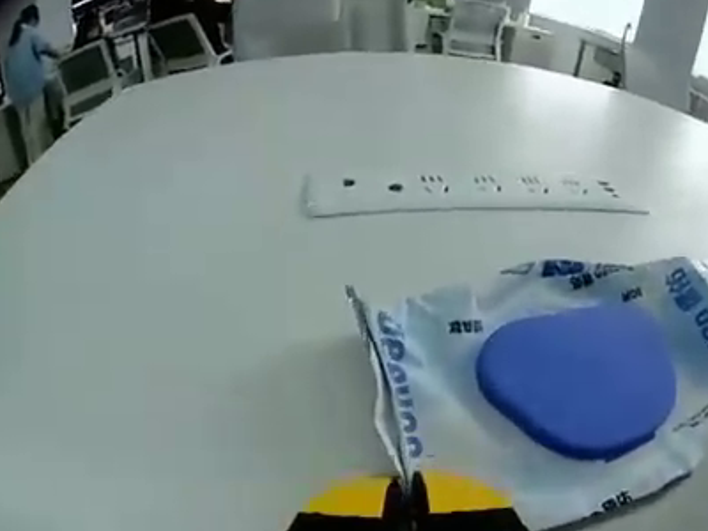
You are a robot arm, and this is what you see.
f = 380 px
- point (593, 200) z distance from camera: 261 mm
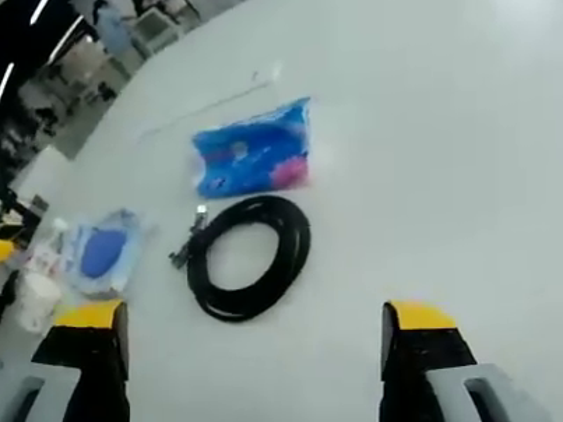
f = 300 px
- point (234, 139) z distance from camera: 294 mm
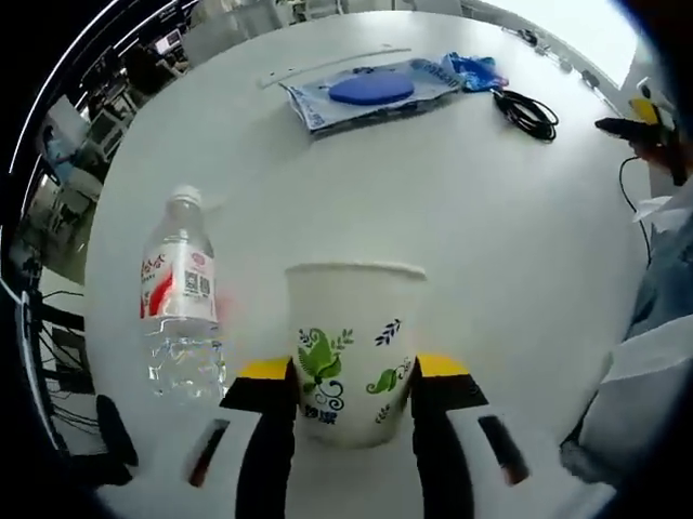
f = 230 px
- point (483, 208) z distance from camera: 164 mm
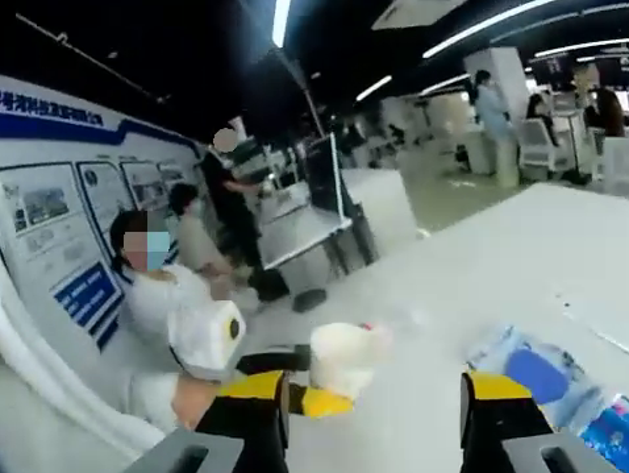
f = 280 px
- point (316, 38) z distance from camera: 3315 mm
